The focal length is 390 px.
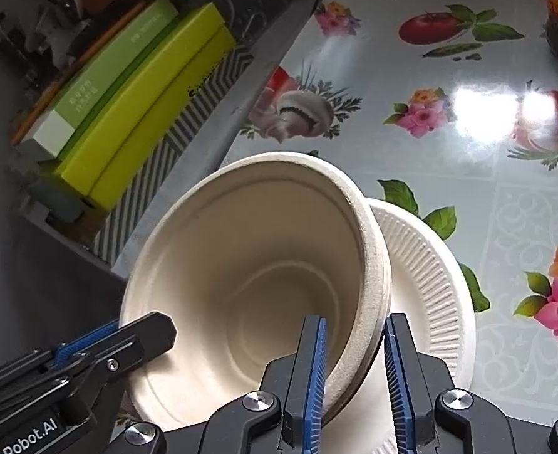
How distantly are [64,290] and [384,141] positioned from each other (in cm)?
101.1

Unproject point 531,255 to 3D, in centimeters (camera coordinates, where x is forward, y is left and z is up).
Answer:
(17.3, -13.3, -1.6)

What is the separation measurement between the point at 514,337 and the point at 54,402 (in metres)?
0.198

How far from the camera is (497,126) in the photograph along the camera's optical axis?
22.8cm

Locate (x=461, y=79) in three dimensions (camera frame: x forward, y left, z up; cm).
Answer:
(27.0, -14.4, 12.1)

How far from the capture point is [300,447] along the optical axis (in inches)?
2.75

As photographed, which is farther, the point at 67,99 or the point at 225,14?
the point at 225,14

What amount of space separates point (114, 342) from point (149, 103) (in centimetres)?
31.5

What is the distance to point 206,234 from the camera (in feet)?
0.649

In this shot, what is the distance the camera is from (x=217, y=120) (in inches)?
17.60

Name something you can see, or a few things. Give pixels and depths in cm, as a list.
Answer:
- plates (426, 283): 17.6 cm

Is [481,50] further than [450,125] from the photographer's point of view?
Yes

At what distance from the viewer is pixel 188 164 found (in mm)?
423

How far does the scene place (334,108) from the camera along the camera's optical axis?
12.88 inches

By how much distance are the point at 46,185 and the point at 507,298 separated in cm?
52.5

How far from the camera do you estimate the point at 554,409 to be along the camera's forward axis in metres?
0.129

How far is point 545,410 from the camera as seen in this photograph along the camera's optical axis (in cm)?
13.1

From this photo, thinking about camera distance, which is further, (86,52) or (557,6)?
(86,52)
